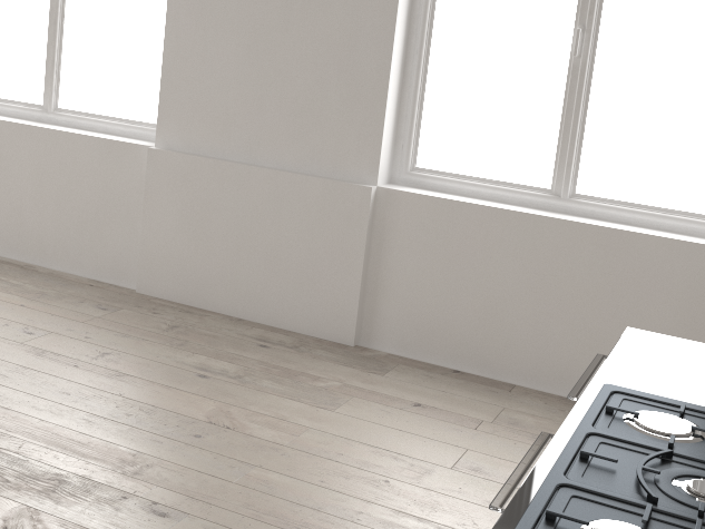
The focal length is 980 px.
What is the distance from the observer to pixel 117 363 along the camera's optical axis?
443cm

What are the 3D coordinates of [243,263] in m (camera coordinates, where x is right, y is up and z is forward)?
(-0.58, 0.01, 5.24)

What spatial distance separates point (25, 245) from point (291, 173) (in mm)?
1906

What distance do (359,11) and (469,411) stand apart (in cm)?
200

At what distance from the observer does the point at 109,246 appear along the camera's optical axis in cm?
566

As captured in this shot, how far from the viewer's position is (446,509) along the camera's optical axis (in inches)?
136

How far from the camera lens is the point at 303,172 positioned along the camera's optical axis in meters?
5.08

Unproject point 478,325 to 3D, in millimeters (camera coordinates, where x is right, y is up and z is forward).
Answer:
(610, -293, 4836)

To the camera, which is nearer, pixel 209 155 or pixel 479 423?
pixel 479 423

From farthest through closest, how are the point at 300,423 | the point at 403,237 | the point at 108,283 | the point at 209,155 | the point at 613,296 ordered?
1. the point at 108,283
2. the point at 209,155
3. the point at 403,237
4. the point at 613,296
5. the point at 300,423

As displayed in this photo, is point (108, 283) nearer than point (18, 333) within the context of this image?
No

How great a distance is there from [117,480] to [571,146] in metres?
2.58

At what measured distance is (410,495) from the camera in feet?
11.5

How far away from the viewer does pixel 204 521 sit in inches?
125

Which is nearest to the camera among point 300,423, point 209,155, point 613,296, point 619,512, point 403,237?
point 619,512

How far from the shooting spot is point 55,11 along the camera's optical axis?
5.75m

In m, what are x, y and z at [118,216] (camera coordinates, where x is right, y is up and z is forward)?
(-1.34, 0.27, 5.60)

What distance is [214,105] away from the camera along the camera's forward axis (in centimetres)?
523

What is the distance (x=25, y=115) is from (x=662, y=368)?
4745 mm

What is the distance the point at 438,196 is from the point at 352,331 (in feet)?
2.70

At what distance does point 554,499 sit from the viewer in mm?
1546

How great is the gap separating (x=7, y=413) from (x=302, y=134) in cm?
206

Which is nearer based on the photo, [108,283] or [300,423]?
[300,423]
